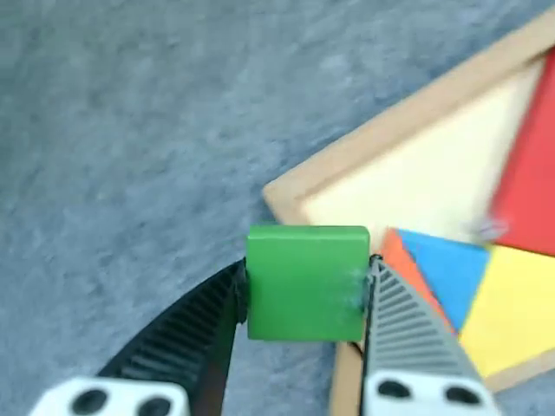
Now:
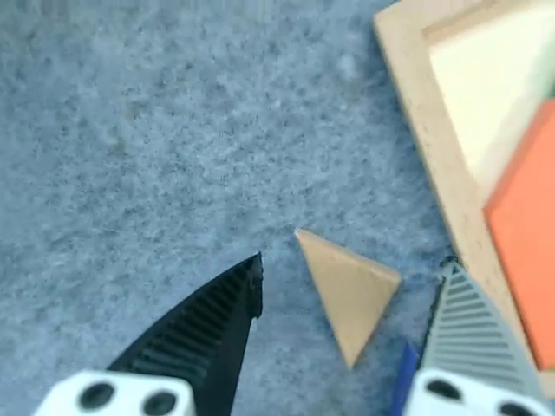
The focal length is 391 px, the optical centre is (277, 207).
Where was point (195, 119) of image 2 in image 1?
[152, 260]
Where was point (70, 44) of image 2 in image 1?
[51, 218]
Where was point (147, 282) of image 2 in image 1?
hidden
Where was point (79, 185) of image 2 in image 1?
[75, 315]
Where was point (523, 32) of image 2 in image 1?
[368, 185]
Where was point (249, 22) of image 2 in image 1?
[180, 192]
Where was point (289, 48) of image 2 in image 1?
[211, 207]
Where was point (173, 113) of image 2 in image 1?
[135, 258]
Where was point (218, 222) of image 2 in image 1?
hidden
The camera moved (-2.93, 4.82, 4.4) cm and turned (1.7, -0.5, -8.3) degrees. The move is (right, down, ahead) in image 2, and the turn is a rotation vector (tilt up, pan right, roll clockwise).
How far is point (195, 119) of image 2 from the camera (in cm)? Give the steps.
In image 1: (152, 260)
Lens distortion: small
Corrected for the turn = (152, 260) rotated by (-1.7, 0.5, 8.3) degrees = (148, 253)
Parallax in y = 253 - 119 = 134 px
Pixels from centre = 253 - 207 = 46 px
Depth = (focal length * move down - pixels from centre * move ahead) / parallax = (391 * 4.82 - 46 * 4.4) / 134 = (1884.62 - 202.4) / 134 = 1682.22 / 134 = 12.6 cm
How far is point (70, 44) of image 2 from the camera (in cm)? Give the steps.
In image 1: (51, 218)
Lens distortion: small
Corrected for the turn = (51, 218) rotated by (-1.7, 0.5, 8.3) degrees = (55, 197)
Parallax in y = 197 - 44 = 153 px
Pixels from centre = 197 - 207 = -10 px
Depth = (focal length * move down - pixels from centre * move ahead) / parallax = (391 * 4.82 - (-10) * 4.4) / 153 = (1884.62 - (-44)) / 153 = 1928.62 / 153 = 12.6 cm
